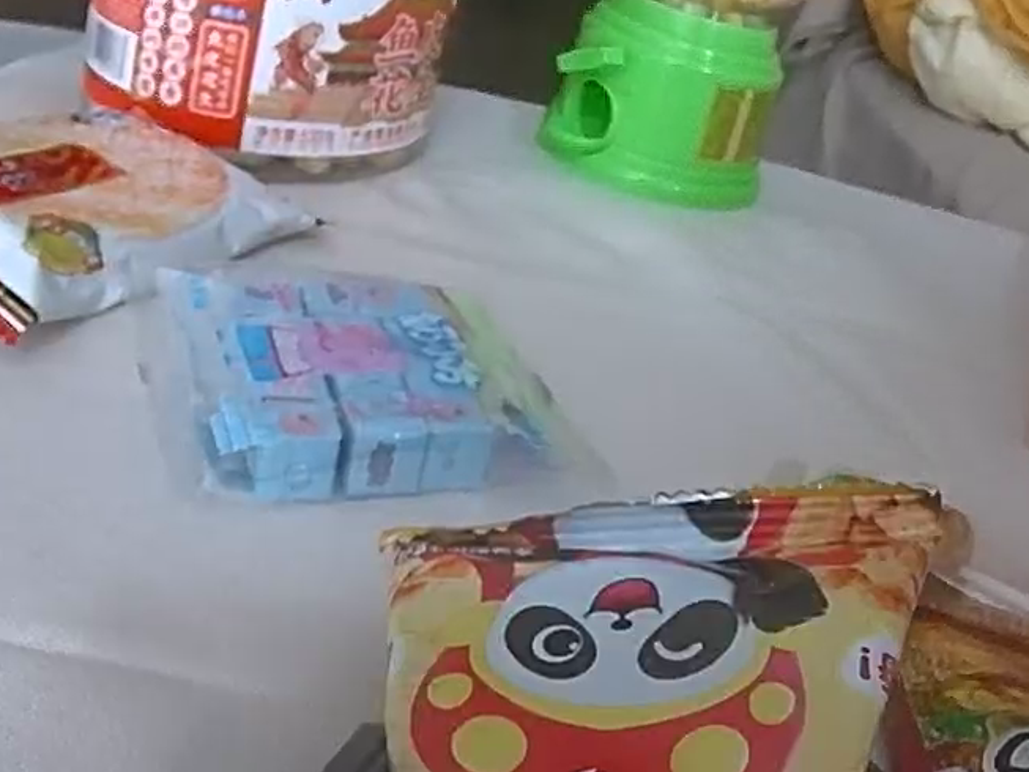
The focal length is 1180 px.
<question>Pulled directly away from the camera, would the rice cracker packet located at (48, 211) lead the way ahead of the green candy dispenser?</question>
<answer>no</answer>
<question>Suppose the green candy dispenser was accidentally set down in the rice cracker packet located at (48, 211)'s spot. To return it, should it go right or left in this view?</question>
<answer>right</answer>
<question>Would a robot that believes the green candy dispenser is further right than the rice cracker packet located at (48, 211) in this view be mistaken?</question>
<answer>no</answer>
